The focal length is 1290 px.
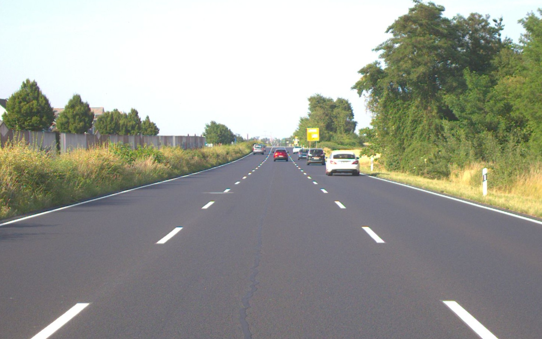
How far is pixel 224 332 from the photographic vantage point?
10.6 m

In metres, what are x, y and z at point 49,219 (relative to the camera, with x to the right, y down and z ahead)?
(-4.57, 1.03, 26.74)

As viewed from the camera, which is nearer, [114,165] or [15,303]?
[15,303]

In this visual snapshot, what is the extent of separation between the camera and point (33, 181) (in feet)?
109

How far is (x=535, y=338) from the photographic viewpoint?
34.4 feet

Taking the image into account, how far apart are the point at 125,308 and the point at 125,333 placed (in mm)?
1360

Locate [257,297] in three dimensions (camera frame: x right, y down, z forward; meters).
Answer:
(-0.14, 1.28, 13.05)

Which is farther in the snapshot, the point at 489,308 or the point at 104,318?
the point at 489,308

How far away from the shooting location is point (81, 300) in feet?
42.0

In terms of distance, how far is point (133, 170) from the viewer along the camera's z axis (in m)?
50.0

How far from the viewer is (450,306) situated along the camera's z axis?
40.4ft

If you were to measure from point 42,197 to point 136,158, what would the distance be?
2709 centimetres

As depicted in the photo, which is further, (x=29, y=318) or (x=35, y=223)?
(x=35, y=223)

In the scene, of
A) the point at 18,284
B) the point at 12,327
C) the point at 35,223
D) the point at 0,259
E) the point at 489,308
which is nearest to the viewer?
the point at 12,327

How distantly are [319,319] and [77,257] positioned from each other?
681 cm

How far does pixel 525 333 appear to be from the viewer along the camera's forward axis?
1073 cm

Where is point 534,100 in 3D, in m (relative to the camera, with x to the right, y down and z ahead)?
(14.54, -3.80, 71.11)

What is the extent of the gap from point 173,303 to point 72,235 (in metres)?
9.98

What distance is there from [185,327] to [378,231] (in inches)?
510

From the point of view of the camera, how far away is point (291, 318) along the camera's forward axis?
37.7 feet

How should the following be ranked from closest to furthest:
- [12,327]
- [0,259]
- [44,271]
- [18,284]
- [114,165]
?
[12,327], [18,284], [44,271], [0,259], [114,165]

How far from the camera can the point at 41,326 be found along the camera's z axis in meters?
10.9

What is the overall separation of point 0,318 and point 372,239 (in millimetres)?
10803
